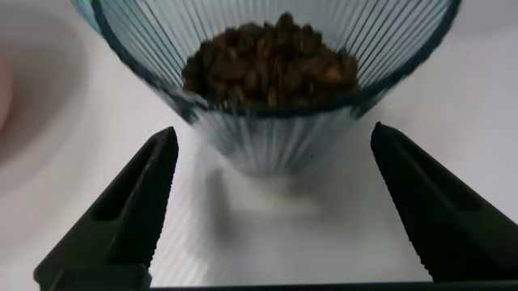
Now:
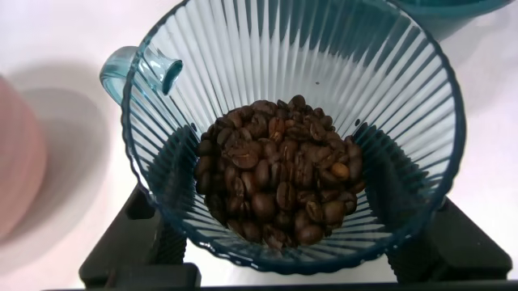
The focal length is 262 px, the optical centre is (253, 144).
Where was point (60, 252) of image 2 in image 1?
[38, 183]
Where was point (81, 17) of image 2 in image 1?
out of view
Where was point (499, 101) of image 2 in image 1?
out of view
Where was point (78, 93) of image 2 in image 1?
[44, 12]
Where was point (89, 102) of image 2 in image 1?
[59, 22]
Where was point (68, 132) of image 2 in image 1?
[37, 56]
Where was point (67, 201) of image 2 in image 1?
[42, 130]
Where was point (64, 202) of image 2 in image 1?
[38, 131]
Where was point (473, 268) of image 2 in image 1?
on the gripper
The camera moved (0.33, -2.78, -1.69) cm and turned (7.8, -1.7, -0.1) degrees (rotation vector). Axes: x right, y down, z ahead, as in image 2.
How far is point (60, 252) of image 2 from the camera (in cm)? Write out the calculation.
Match in image 1: (38, 183)
Lens distortion: small
Corrected for the turn = (38, 183) rotated by (-7.8, 1.7, 0.1) degrees = (45, 219)
Shift in y = 219 − 252 = -33 px
Pixels from centre = 219 − 144 = 75 px
Depth = (focal length × move down − pixels from centre × move ahead) ÷ shift = (262 × (-2.78) − 75 × (-1.69)) ÷ (-33) = (-728.36 − (-126.75)) ÷ (-33) = -601.61 ÷ (-33) = 18.2 cm
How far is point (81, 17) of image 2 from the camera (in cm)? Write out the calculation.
Match in image 1: out of view, so can't triangulate
Depth by eye ≈ 27.5 cm
